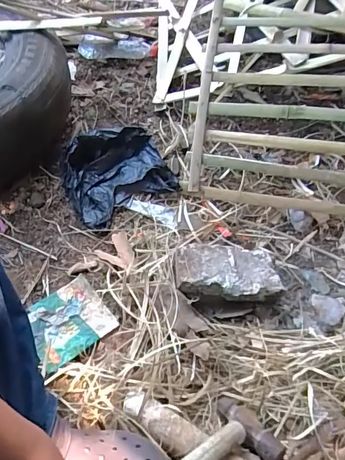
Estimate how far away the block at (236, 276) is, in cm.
67.7
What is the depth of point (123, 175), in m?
0.802
